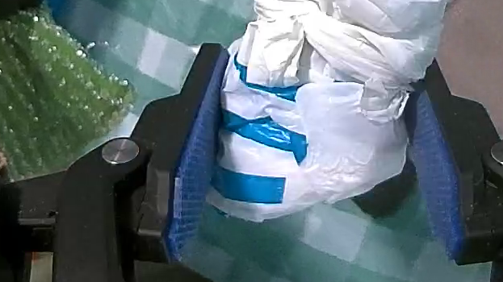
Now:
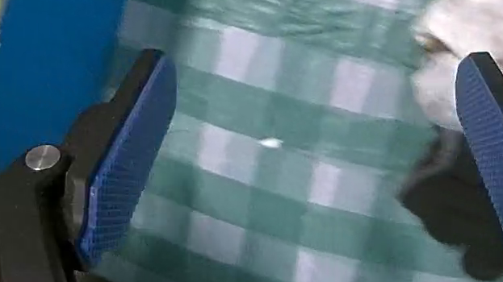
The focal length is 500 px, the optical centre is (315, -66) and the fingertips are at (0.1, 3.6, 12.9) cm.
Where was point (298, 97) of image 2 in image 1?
[228, 10]
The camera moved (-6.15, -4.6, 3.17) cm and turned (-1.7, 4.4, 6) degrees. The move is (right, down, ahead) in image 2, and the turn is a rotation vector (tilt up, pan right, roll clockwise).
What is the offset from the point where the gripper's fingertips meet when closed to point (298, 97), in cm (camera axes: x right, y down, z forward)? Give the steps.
Match in image 1: (228, 10)
Lens distortion: small
Corrected for the turn = (228, 10) rotated by (1.7, -4.4, -6) degrees = (196, 7)
Disparity in x = 196 - 298 = -102 px
Pixels from centre = 196 - 315 = -119 px
Depth = (focal length * move right - pixels from centre * move ahead) / disparity = (500 * (-6.15) - (-119) * 3.17) / (-102) = (-3075 - (-377.23)) / (-102) = -2697.77 / (-102) = 26.4 cm
Right of the camera ~ -0.9 cm
Down from the camera ~ 9.0 cm
Offset = (right, down, depth) - fingertips = (-0.9, 9.0, 26.4) - (0.1, 3.6, 12.9) = (-1.0, 5.4, 13.5) cm
Between the fingers? no
